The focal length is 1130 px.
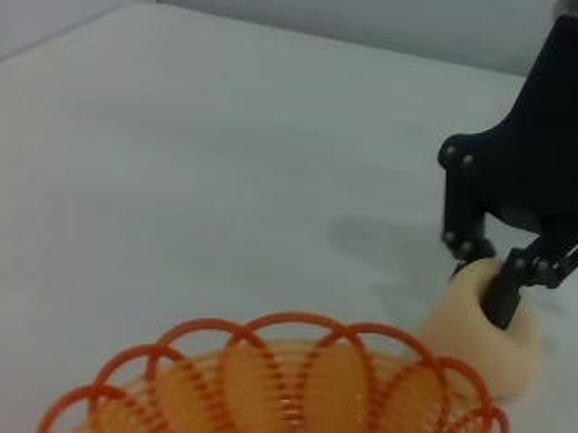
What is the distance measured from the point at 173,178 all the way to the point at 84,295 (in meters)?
0.140

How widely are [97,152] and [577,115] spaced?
0.951 ft

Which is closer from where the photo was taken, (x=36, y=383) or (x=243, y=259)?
(x=36, y=383)

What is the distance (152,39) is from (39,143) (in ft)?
0.707

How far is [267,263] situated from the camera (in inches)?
21.73

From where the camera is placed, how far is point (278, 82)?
31.48 inches

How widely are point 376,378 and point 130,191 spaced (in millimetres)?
238

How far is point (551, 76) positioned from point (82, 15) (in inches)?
17.38

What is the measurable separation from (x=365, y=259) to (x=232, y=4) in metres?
0.405

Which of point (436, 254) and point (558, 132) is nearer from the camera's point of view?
point (558, 132)

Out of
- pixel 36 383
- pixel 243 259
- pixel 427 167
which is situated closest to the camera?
pixel 36 383

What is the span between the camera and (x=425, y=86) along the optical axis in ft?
2.736

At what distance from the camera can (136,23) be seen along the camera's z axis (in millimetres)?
867

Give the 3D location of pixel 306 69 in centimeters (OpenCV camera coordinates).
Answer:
(1.3, -10.7, 83.4)

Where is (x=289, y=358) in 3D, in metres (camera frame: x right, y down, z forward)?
(0.000, 0.053, 0.418)

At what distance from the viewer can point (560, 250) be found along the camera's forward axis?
0.458 m

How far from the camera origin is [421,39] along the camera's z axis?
887mm

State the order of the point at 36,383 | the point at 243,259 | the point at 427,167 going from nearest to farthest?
the point at 36,383, the point at 243,259, the point at 427,167

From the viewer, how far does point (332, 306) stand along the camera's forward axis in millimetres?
521

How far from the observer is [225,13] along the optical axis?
0.921 metres

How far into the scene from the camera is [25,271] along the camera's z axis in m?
0.516

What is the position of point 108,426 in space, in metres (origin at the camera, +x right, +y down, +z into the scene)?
(-0.059, 0.069, 0.370)
